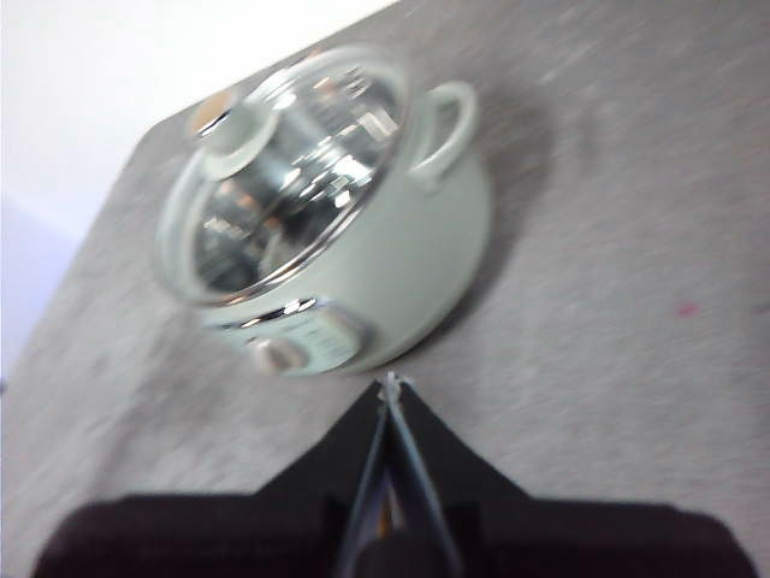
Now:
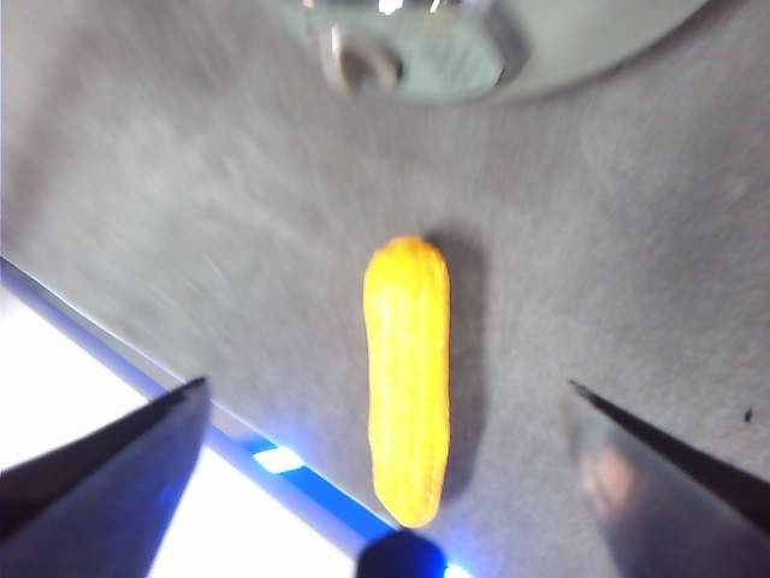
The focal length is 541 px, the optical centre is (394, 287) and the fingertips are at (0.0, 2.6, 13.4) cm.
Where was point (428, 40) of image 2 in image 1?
[311, 333]
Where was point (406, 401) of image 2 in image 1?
out of view
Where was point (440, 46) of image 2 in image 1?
[320, 336]
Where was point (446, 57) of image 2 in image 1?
[327, 342]
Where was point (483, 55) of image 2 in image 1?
[344, 336]
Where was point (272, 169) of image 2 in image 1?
[256, 460]
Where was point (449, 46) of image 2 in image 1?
[324, 335]
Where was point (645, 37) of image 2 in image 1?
[443, 299]
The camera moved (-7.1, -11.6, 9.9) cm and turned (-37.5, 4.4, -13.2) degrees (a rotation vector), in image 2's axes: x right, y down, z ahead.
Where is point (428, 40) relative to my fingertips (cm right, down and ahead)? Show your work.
Match in image 1: (311, 333)
Lens distortion: small
With the camera's turn undone = (311, 333) rotated by (37.5, -4.4, 13.2) degrees = (284, -92)
Shift in x = 284 - 428 = -144 px
Pixels from centre = 284 - 394 = -110 px
Depth = (focal length × move right - pixels from centre × move ahead) / shift = (541 × (-7.1) - (-110) × 9.9) / (-144) = (-3841.1 - (-1089)) / (-144) = -2752.1 / (-144) = 19.1 cm
Right of the camera = (x - centre x) × depth / focal length = (428 - 394) × 19.1 / 541 = 1.2 cm
Down from the camera = (y - centre y) × depth / focal length = (40 - 287) × 19.1 / 541 = -8.7 cm
From the fingertips = (right, down, depth) - fingertips = (1.2, -8.7, 19.1) - (0.0, 2.6, 13.4) = (1.2, -11.3, 5.7) cm
Is that point where the fingertips would close? no
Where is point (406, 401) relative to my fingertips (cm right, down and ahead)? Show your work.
Match in image 1: out of view, so can't triangulate
Depth by eye ≈ 25.3 cm
Right of the camera = (x - centre x) × depth / focal length = (406 - 394) × 25.3 / 541 = 0.6 cm
Down from the camera = (y - centre y) × depth / focal length = (401 - 287) × 25.3 / 541 = 5.3 cm
From the fingertips = (right, down, depth) - fingertips = (0.6, 5.3, 25.3) - (0.0, 2.6, 13.4) = (0.6, 2.7, 11.9) cm
Is that point where the fingertips would close? no
